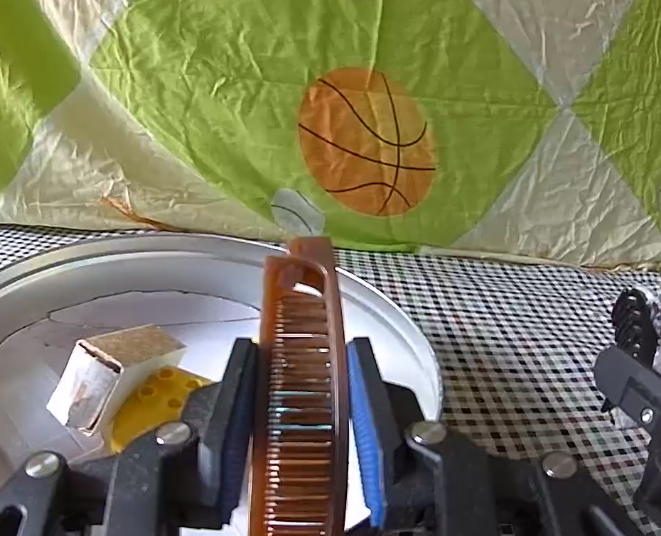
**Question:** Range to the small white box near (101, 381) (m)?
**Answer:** 0.160 m

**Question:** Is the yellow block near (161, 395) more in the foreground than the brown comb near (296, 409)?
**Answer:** No

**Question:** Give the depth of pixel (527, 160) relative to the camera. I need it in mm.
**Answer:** 474 mm

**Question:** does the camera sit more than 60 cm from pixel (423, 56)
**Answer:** No

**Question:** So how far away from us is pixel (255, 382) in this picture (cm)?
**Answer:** 11.1 cm

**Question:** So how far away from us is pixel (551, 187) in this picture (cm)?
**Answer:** 49.3 cm

